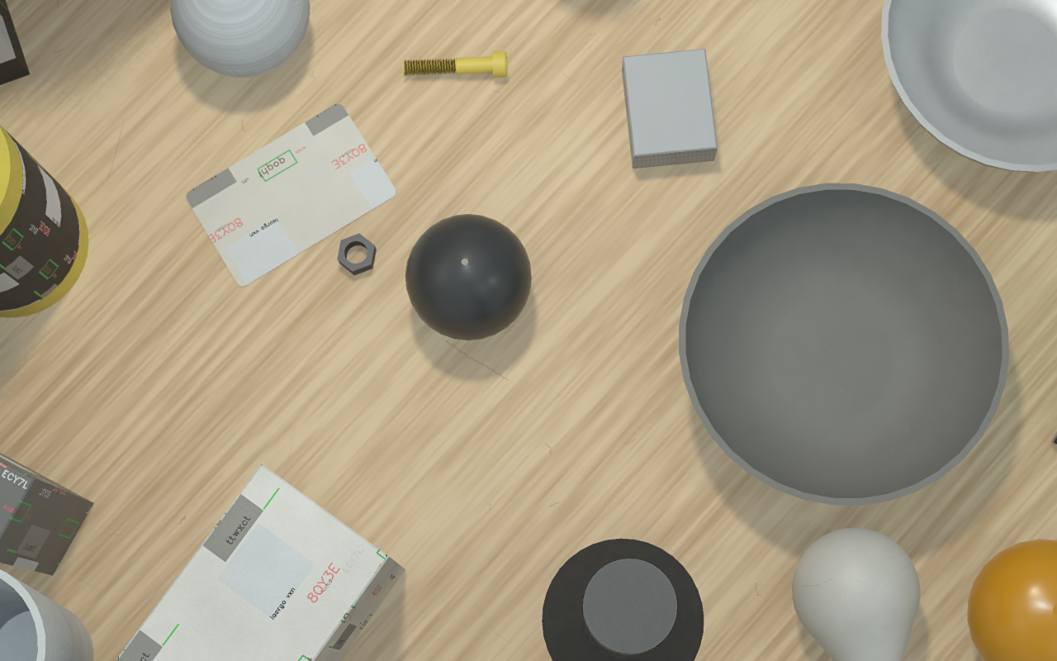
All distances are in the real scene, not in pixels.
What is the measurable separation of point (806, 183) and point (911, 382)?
0.345ft

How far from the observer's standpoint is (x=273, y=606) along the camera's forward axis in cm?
72.9

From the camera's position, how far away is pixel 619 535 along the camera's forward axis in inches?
31.65

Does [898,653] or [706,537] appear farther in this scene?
[706,537]

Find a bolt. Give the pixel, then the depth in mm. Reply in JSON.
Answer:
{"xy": [460, 65], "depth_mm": 842}

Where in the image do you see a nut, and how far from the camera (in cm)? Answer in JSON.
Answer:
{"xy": [355, 242], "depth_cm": 82.9}

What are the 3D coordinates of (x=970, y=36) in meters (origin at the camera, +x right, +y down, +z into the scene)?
(0.209, -0.139, 0.844)

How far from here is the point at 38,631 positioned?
0.693 meters

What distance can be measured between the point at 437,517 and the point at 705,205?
0.628 ft

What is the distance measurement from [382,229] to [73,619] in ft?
0.736

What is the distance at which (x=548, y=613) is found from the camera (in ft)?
2.147

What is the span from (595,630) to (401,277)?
11.85 inches

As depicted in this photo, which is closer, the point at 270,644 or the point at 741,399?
the point at 270,644

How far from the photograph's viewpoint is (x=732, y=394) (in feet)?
2.635

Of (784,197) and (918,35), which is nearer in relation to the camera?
(784,197)

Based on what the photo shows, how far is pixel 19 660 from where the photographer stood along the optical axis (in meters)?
0.796

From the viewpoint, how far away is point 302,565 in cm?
73.2

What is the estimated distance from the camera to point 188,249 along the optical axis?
0.837 m

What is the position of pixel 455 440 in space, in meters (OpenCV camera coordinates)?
(-0.033, 0.050, 0.815)
